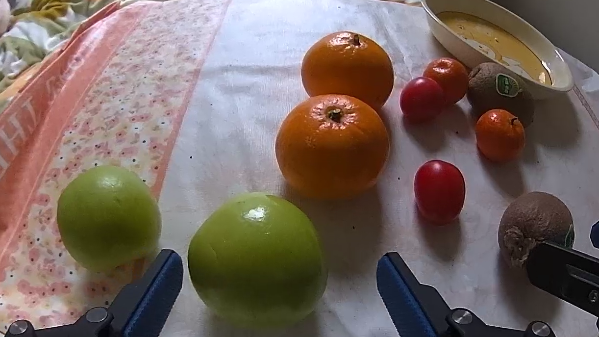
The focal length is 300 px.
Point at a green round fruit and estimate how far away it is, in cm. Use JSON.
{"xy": [256, 266], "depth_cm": 9.4}
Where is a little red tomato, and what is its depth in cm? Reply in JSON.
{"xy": [438, 182], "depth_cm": 14.2}
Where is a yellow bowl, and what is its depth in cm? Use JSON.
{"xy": [441, 0], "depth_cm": 28.6}
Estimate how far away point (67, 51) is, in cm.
24.0
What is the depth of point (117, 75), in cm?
23.8
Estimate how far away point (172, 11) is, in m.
0.309
